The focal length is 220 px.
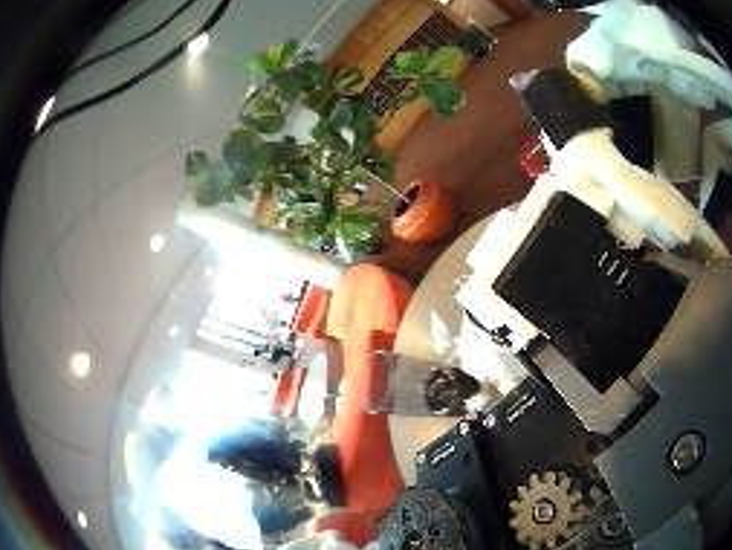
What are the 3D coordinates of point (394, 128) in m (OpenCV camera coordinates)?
(0.605, -3.622, 4.802)

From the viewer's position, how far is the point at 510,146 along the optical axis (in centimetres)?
167.8

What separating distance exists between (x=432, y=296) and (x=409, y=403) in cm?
42.7

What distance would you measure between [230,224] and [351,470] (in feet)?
9.557

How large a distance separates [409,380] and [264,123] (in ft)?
5.166

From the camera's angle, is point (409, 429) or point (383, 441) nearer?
point (409, 429)

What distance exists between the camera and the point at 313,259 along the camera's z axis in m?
3.090

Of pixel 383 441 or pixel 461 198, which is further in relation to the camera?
pixel 461 198

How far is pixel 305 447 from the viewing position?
0.276m

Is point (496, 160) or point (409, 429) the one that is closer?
point (409, 429)

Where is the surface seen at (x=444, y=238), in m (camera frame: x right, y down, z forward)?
(0.744, -0.359, 2.007)

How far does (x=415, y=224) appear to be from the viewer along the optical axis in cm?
179.3

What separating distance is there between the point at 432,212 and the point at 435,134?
290.8 centimetres

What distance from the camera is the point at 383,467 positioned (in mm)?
921

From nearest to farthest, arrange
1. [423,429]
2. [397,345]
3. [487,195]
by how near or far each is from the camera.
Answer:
[423,429] < [397,345] < [487,195]

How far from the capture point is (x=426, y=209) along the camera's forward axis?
171.7 centimetres

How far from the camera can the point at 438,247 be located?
6.657ft

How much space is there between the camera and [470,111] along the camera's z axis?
2788 mm

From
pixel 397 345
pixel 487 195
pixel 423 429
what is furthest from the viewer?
pixel 487 195

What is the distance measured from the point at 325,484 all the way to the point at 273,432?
0.966m

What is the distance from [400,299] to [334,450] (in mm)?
1119

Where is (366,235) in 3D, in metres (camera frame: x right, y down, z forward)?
(-0.002, -0.183, 1.019)

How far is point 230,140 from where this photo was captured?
45.17 inches
